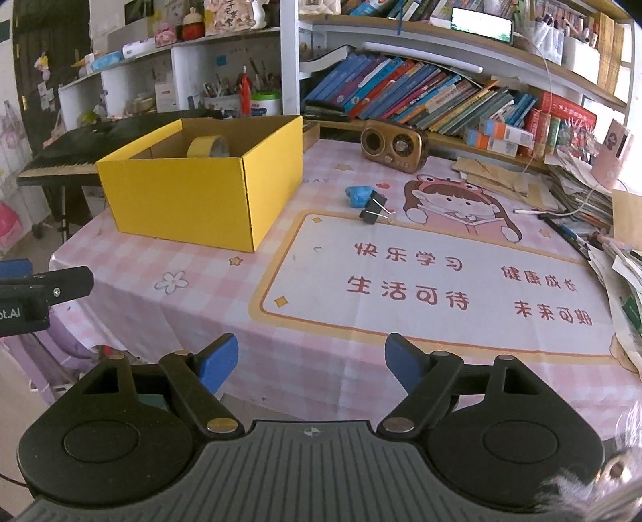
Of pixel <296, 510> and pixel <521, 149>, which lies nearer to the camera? pixel <296, 510>
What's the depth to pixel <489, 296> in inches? 11.6 inches
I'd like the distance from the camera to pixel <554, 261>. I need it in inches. 13.6 inches
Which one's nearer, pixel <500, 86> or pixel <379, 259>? pixel <379, 259>
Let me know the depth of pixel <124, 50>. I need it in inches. 27.3 inches
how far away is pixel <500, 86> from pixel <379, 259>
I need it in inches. 26.4 inches
